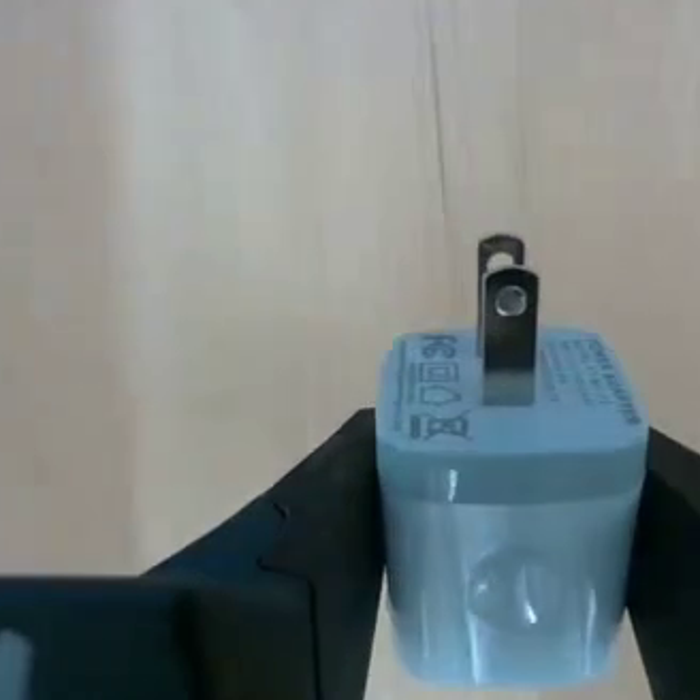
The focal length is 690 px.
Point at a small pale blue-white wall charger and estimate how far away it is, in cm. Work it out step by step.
Pixel: (511, 419)
Endpoints: (378, 462), (645, 462)
Size in pixels = 645 - 378 = 267 px
Physical size ≈ 3.1 cm
Distance = focal length × physical size / size in pixels = 690 × 3.1 / 267 = 8.0 cm
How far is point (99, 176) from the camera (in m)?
0.152
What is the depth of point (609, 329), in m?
0.153
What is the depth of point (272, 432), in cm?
15.5
